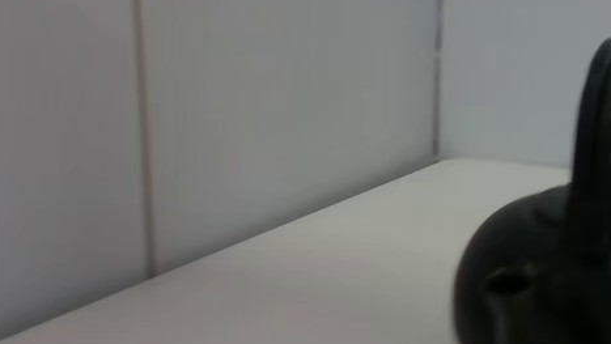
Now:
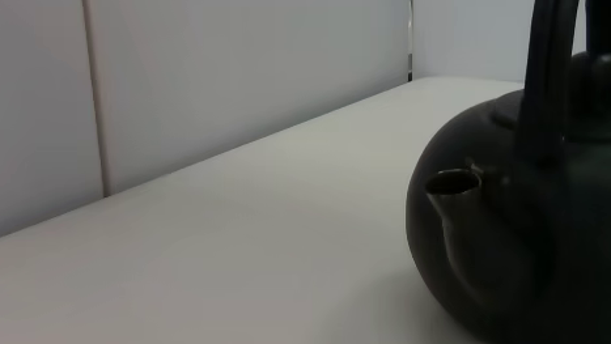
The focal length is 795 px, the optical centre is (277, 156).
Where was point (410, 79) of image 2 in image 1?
[437, 159]
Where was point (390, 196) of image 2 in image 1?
[428, 280]
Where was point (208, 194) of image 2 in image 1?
[250, 275]
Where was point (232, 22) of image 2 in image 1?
[272, 109]
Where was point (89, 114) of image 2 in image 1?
[139, 197]
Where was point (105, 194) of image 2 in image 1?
[150, 274]
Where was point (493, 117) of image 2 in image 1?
[537, 214]
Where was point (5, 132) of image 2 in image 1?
[63, 215]
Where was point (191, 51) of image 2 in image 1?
[234, 136]
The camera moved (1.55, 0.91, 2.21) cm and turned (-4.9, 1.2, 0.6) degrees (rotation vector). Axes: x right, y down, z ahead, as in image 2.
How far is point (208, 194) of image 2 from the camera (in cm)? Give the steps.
Match in image 1: (250, 275)
Lens distortion: small
Without the rotation = (250, 275) rotated by (4.9, -1.2, -0.6) degrees = (235, 207)
Disparity in x = 235 - 208 = 27 px
Pixels from centre = 235 - 277 = -42 px
Depth = (focal length * move right - pixels from centre * move ahead) / disparity = (795 * 1.55 - (-42) * 2.21) / 27 = (1232.25 - (-92.82)) / 27 = 1325.07 / 27 = 49.1 cm
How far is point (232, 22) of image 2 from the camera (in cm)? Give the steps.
Match in image 1: (272, 109)
Lens distortion: small
Without the rotation = (272, 109) rotated by (4.9, -1.2, -0.6) degrees = (254, 40)
Disparity in x = 254 - 232 = 22 px
Pixels from centre = 254 - 277 = -23 px
Depth = (focal length * move right - pixels from centre * move ahead) / disparity = (795 * 1.55 - (-23) * 2.21) / 22 = (1232.25 - (-50.83)) / 22 = 1283.08 / 22 = 58.3 cm
